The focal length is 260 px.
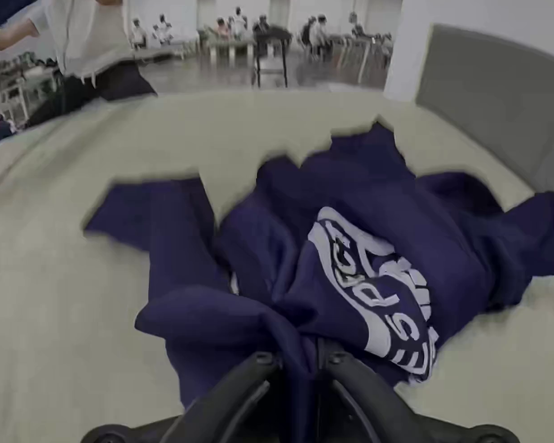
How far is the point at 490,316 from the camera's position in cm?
19.3

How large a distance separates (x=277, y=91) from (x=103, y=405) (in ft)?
2.886

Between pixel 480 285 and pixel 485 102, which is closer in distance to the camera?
pixel 480 285

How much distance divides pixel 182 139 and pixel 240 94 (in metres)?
0.381

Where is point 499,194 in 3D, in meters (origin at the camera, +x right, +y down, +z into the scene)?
(0.459, -0.064, 0.394)

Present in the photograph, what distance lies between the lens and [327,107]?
67.8 centimetres

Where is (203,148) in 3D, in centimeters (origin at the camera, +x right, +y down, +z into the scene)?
(-13.0, -12.8, 43.1)

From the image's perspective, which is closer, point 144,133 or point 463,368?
point 463,368

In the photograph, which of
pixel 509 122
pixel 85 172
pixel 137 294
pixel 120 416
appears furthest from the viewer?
pixel 509 122

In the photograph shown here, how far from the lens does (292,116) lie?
0.580 metres

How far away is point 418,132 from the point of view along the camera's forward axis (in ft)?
1.951

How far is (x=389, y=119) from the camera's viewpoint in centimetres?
65.2

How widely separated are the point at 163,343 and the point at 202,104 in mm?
649

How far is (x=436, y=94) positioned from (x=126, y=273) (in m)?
1.059

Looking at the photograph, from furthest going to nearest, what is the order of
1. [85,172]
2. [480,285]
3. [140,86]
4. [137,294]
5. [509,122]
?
[140,86] > [509,122] > [85,172] > [137,294] > [480,285]

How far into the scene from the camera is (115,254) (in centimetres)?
24.5

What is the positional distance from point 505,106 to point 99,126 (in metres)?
1.116

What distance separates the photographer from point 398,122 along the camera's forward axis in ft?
2.089

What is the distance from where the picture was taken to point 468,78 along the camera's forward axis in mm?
591

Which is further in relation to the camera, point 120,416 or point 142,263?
point 142,263

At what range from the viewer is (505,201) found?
378 mm

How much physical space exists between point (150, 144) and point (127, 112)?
310 mm

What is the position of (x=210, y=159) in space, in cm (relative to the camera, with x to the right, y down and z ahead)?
(-10.8, -10.1, 40.1)
